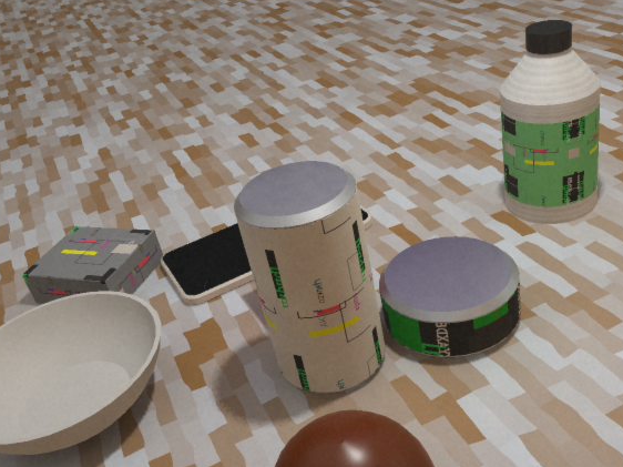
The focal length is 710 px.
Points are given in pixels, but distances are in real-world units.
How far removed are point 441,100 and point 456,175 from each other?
0.17 m

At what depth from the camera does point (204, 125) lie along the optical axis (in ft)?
2.63

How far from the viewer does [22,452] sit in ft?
1.25

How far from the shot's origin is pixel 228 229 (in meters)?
0.58

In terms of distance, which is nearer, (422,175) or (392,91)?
(422,175)

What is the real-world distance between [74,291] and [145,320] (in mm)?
101

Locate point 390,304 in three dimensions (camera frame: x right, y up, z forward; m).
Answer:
(0.047, -0.042, 0.420)

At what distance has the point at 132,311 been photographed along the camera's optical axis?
467mm

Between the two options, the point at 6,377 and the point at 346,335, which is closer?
the point at 346,335

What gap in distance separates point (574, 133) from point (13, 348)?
1.307 feet

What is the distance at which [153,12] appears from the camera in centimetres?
133.0

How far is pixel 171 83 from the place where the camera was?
953mm

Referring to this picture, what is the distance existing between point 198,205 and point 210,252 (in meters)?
0.10

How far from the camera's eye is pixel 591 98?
468 millimetres

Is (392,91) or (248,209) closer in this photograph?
(248,209)

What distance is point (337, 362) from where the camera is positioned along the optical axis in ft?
1.30

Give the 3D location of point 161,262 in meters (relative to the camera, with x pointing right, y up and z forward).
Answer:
(-0.118, -0.023, 0.558)
